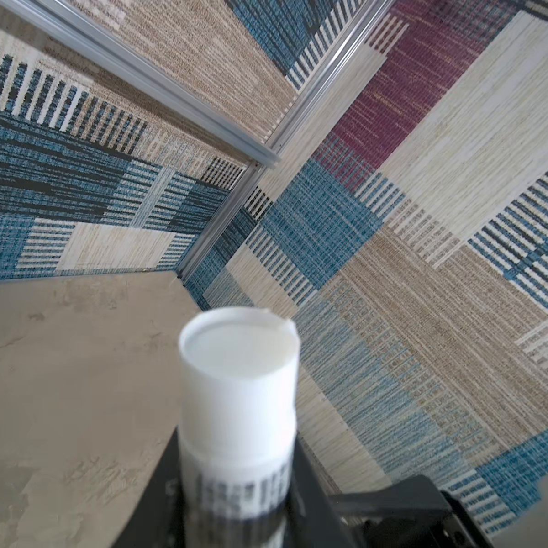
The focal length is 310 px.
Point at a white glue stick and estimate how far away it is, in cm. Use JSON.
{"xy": [254, 451], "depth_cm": 5.8}
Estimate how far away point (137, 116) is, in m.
0.480
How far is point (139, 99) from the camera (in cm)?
46.3
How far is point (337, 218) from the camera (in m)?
0.664
